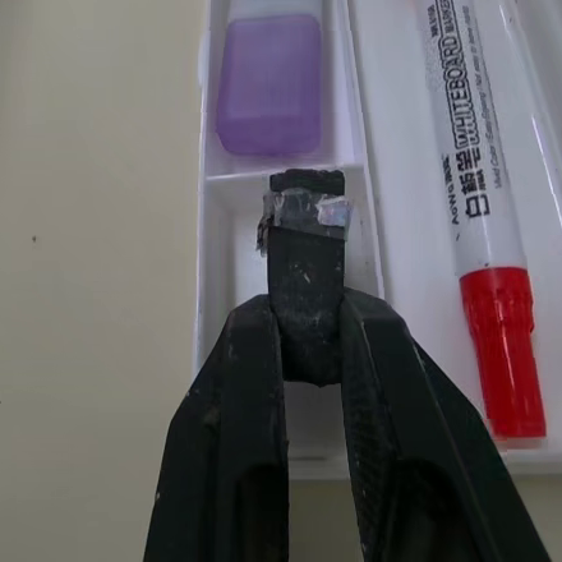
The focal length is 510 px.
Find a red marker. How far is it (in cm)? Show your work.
Position in the image: (496, 288)
Endpoints: (447, 200), (508, 188)
Size in the image = √((508 - 447)² + (200 - 188)²) = 62 px
Real size ≈ 1.3 cm
Depth = focal length · real size / size in the image = 510 · 1.3 / 62 = 10.7 cm
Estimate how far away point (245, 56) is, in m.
0.13
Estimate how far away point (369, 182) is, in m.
0.12
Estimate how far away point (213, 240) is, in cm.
12.2
